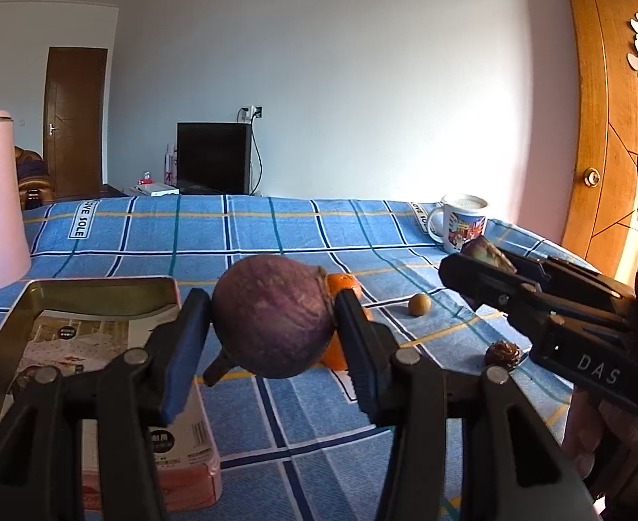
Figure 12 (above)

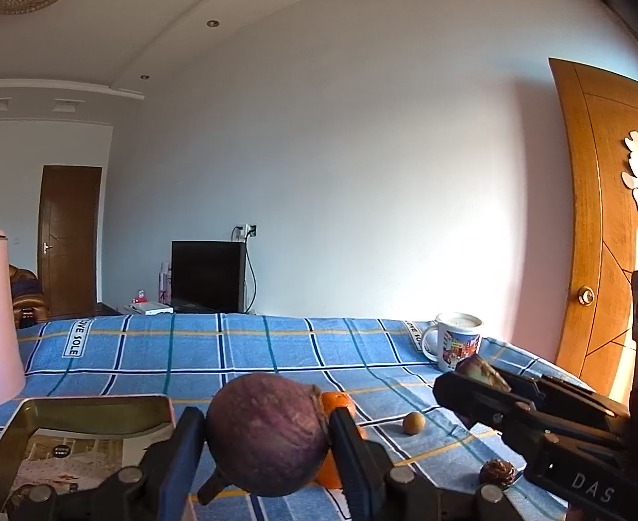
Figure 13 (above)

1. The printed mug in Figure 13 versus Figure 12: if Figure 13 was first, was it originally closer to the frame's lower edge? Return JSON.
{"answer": "yes"}
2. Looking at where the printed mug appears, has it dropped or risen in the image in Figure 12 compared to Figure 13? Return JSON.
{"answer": "risen"}
